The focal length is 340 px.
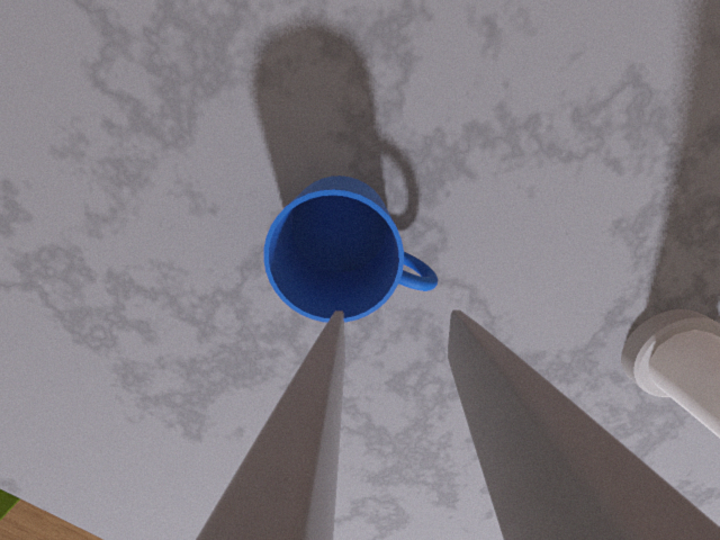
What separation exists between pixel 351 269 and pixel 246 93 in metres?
0.160

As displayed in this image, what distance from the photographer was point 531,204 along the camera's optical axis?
29.1cm

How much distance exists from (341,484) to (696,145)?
0.475 m

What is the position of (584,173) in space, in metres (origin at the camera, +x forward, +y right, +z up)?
(0.283, 0.186, 0.080)

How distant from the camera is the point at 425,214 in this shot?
293 mm

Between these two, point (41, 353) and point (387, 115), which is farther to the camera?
point (41, 353)

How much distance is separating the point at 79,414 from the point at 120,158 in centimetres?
27.6

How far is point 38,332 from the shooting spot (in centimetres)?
32.5

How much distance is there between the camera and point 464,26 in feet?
0.807

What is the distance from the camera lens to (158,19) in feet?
0.791

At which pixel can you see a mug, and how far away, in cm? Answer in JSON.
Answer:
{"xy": [339, 252], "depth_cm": 29.9}

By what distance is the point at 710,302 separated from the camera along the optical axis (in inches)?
12.88

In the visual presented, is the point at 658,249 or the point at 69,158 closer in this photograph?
the point at 69,158

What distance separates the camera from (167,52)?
0.248m

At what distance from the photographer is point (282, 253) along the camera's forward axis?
0.248 m

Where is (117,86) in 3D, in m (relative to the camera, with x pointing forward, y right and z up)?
(0.255, -0.180, 0.137)

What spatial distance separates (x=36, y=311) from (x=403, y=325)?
342 millimetres

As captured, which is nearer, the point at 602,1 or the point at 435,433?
the point at 602,1
